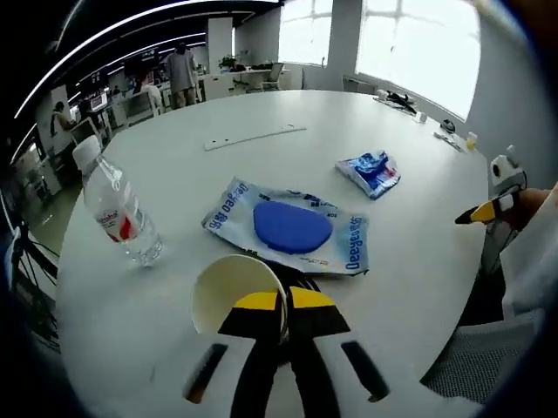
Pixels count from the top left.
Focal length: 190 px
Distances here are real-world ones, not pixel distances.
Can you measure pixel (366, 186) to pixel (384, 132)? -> 0.417m
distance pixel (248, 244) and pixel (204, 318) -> They're about 0.116m apart.
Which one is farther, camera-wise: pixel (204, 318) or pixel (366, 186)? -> The more distant is pixel (366, 186).
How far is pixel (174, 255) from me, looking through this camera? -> Maybe 0.209m.
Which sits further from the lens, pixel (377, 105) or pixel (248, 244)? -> Pixel (377, 105).
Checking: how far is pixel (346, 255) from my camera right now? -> Its depth is about 0.206m.
